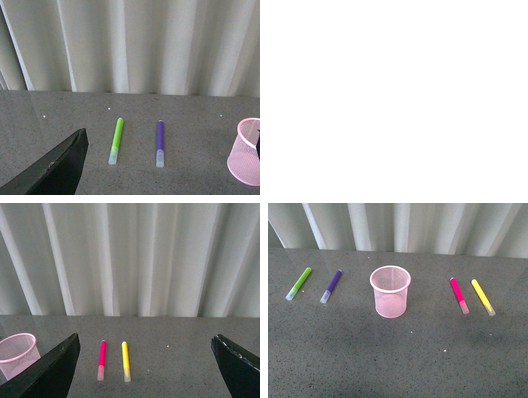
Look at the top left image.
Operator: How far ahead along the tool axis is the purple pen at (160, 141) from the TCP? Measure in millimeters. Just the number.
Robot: 278
